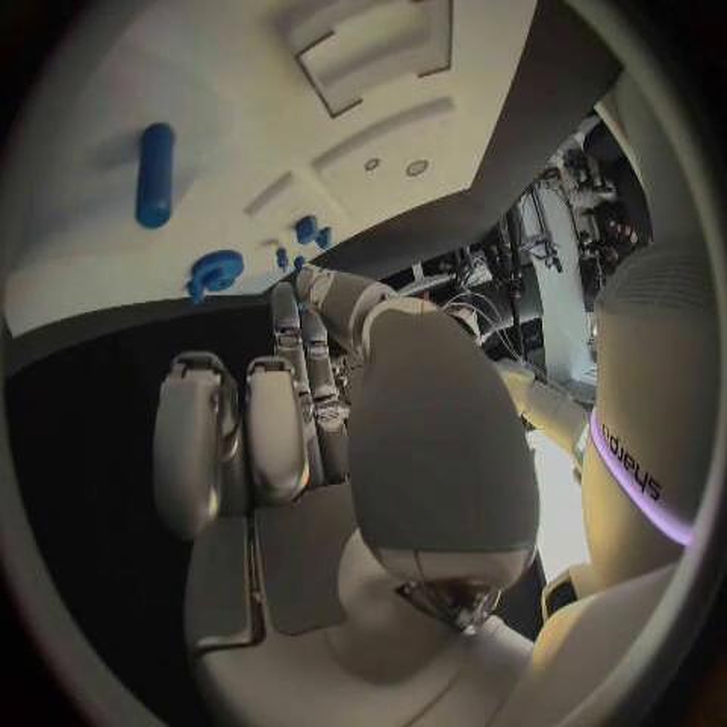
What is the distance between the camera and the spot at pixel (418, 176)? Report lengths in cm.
I'd say 17.5 cm.
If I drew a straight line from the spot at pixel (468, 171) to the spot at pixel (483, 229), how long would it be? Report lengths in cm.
Around 35.9 cm.
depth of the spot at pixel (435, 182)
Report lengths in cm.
The depth is 19.7 cm.
